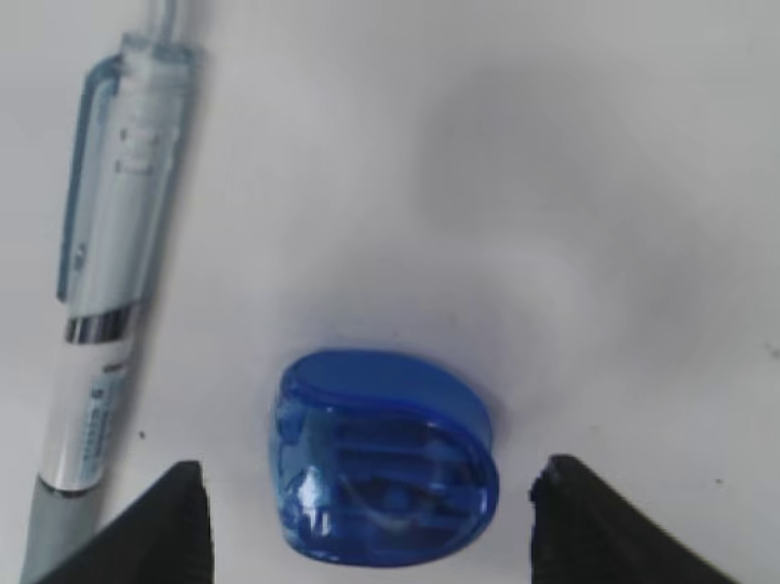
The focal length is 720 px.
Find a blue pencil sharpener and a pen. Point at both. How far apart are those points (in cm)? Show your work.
Blue pencil sharpener: at (387, 481), depth ≈ 12.4 cm
Pen: at (136, 95), depth ≈ 10.9 cm
Offset in the image plane ≈ 7.2 cm
Depth offset = 12.4 − 10.9 = 1.5 cm
Total distance = √(offset in the image plane² + depth offset²) = √(7.2² + 1.5²) = 7.4 cm
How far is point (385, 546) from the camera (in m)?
0.127
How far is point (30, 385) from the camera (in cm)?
14.2
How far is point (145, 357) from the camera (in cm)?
13.8
